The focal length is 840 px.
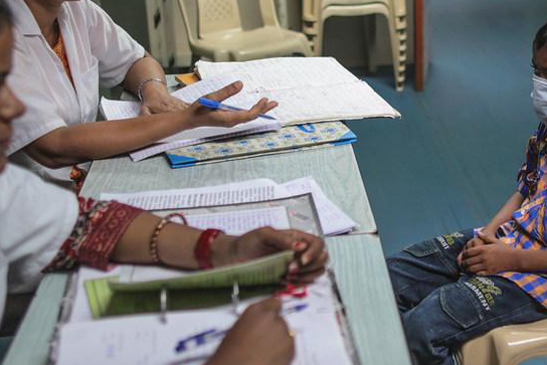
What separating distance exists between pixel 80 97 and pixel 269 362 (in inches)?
51.0

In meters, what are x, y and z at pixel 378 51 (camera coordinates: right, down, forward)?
(0.65, -0.81, 5.15)

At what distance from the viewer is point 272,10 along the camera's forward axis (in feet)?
14.2

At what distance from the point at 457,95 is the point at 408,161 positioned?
0.97 metres

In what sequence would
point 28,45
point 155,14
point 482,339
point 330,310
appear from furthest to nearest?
point 155,14
point 28,45
point 482,339
point 330,310

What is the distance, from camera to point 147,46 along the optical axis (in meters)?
3.95

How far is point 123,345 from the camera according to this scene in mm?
1091

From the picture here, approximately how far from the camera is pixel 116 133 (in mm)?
1841

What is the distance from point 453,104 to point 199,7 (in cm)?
143

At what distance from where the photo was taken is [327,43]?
5102mm

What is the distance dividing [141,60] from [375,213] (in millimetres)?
1325

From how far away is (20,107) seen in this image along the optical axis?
3.47ft

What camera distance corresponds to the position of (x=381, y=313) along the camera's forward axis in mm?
1184

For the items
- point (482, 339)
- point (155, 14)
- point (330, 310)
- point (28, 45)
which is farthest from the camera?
point (155, 14)

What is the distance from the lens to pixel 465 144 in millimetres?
3913

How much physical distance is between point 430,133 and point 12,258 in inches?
120

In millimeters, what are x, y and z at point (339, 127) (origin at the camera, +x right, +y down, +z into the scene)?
(152, -127, 1936)

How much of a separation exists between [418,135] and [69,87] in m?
2.33

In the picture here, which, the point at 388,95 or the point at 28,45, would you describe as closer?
the point at 28,45

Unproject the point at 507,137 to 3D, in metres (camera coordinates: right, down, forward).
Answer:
(1.12, -0.22, 3.96)

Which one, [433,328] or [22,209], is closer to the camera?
[22,209]

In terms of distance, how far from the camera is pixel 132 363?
3.44ft

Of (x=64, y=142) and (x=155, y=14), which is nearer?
(x=64, y=142)
